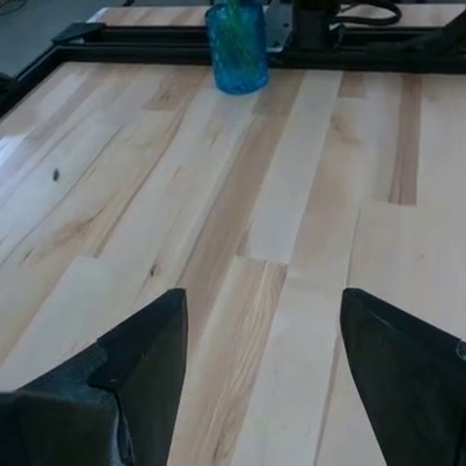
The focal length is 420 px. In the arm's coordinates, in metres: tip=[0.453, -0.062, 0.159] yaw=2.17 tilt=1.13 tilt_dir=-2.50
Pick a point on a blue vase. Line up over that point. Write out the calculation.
Blue vase: at (237, 27)
Going straight down, the gripper lands: below the image
Offset right in the image ≈ -0.005 m
Offset up in the image ≈ 0.410 m
Image right, in the arm's axes = (cos(yaw), sin(yaw)) = (cos(2.17), sin(2.17)) = (-0.564, 0.826)
Image up, in the arm's axes = (-sin(yaw), cos(yaw)) = (-0.826, -0.564)
Move = offset right × image right + offset up × image up = -0.005 × (-0.564, 0.826) + 0.410 × (-0.826, -0.564) = (-0.336, -0.235) m
Goal = tip + move = (0.453, -0.062) + (-0.336, -0.235) = (0.117, -0.297) m
Distance to move = √((-0.336)² + (-0.235)²) = 0.410 m
Lined up before the move (within 0.02 m)? 0.410 ≥ 0.02, so no
